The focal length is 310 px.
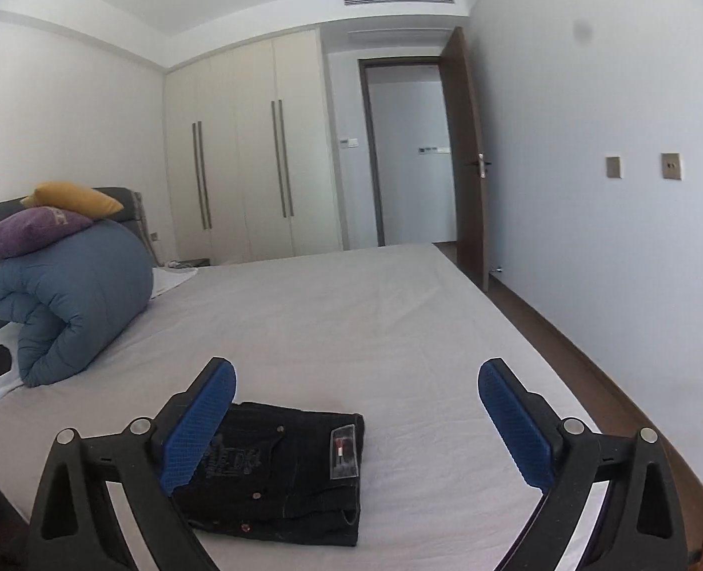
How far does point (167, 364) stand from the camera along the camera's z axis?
27.11 inches

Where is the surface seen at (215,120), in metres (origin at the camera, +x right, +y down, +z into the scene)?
(-1.231, -1.465, 2.285)

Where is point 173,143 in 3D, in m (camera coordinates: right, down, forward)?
(-1.726, -1.354, 2.389)

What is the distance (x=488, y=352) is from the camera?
585 mm

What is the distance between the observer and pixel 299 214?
2526 mm

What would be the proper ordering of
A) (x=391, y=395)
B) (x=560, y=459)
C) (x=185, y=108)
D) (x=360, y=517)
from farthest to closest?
1. (x=185, y=108)
2. (x=391, y=395)
3. (x=360, y=517)
4. (x=560, y=459)

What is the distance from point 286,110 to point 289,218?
3.042ft

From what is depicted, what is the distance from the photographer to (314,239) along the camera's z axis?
257.8 cm

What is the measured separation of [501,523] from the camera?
9.17 inches

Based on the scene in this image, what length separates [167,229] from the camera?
2648 mm

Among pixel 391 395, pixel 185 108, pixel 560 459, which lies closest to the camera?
pixel 560 459

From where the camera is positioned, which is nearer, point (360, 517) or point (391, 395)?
point (360, 517)

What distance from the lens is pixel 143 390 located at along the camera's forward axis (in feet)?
1.851

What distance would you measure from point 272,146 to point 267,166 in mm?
177

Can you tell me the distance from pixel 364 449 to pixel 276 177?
2.423 meters

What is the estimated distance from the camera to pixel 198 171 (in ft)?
8.054

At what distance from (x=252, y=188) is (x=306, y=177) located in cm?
49.2

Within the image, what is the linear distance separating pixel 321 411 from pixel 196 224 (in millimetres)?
2718

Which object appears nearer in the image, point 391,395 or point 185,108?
point 391,395

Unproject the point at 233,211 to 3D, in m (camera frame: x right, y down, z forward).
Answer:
(-1.062, -0.664, 2.580)

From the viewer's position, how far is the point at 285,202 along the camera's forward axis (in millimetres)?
2494

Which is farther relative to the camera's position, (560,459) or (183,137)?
(183,137)

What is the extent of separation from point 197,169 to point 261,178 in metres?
0.671
